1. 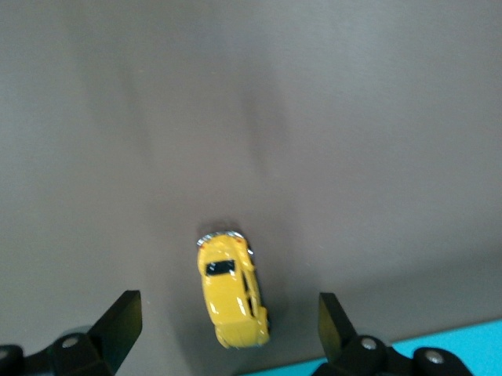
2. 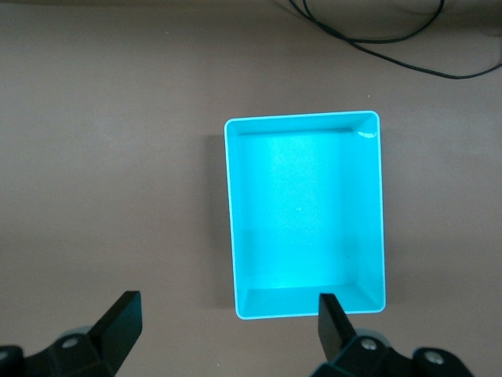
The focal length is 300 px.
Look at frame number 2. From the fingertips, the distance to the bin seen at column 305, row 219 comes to 42.2 cm.
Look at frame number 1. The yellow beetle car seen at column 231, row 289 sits 8.5 cm from the gripper's fingertips.
